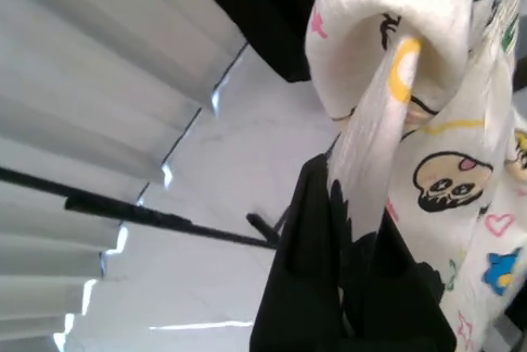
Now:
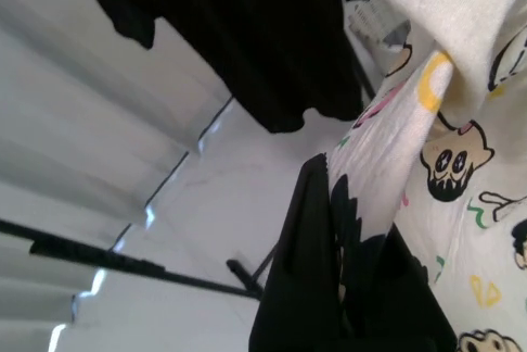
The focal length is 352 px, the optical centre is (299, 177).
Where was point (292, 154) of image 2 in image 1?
[311, 107]
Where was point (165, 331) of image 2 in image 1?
[191, 283]
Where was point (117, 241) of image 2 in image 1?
[138, 199]
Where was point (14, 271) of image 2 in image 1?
[44, 230]
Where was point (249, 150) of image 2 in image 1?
[263, 104]
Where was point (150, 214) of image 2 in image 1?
[167, 172]
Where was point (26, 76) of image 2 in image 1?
[33, 34]
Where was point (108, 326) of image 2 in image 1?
[137, 279]
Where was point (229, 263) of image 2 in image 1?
[249, 217]
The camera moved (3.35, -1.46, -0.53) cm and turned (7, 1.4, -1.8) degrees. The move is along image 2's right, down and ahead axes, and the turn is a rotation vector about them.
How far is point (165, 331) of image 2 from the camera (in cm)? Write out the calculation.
In image 1: (191, 283)
Lens distortion: small
Corrected for the turn = (191, 283) rotated by (-7, -1.4, 1.8) degrees = (172, 329)
Disparity in x = 172 - 165 = 7 px, too small to triangulate
Depth by eye ~ 130.4 cm
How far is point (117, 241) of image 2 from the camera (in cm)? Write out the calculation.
In image 1: (138, 199)
Lens distortion: small
Corrected for the turn = (138, 199) rotated by (-7, -1.4, 1.8) degrees = (124, 238)
Disparity in x = 124 - 117 = 7 px, too small to triangulate
Depth by eye ~ 159.5 cm
